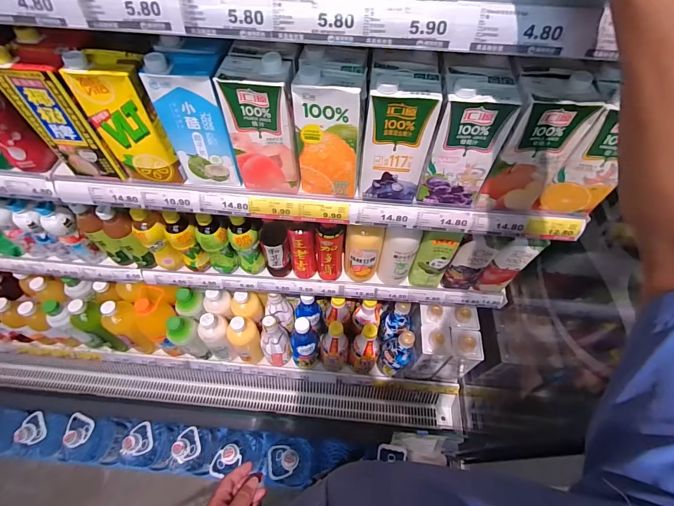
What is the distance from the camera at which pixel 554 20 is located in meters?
0.32

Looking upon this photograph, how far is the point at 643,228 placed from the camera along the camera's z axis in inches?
11.03

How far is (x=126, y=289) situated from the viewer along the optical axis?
101.4 centimetres

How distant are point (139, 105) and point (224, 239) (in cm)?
32.4

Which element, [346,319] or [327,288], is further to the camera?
[346,319]

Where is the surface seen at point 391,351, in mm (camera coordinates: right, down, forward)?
(154, 279, 954)

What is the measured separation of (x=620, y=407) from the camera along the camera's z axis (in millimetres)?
245

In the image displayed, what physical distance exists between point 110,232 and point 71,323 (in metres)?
0.43

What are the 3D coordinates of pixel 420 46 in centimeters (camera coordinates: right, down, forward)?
(8.5, -21.1, 34.7)

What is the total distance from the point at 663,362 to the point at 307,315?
2.684ft

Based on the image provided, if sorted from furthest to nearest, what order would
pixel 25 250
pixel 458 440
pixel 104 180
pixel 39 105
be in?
pixel 458 440 → pixel 25 250 → pixel 104 180 → pixel 39 105

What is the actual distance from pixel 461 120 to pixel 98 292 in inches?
42.29

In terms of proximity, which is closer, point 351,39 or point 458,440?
point 351,39

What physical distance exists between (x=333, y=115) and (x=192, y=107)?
0.20 metres

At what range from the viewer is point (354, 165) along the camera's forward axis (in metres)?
0.52

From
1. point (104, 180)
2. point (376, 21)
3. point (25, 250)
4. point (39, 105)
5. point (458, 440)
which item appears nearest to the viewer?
point (376, 21)

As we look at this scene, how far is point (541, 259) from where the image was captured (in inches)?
28.93

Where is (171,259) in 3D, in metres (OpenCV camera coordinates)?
(-0.396, 0.015, 0.808)

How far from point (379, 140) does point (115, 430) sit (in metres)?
1.31

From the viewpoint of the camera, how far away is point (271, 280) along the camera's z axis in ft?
2.80

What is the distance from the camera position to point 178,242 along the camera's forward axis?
73.5 centimetres

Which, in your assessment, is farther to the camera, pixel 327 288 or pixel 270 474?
pixel 270 474

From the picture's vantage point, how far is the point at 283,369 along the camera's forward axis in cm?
109.5
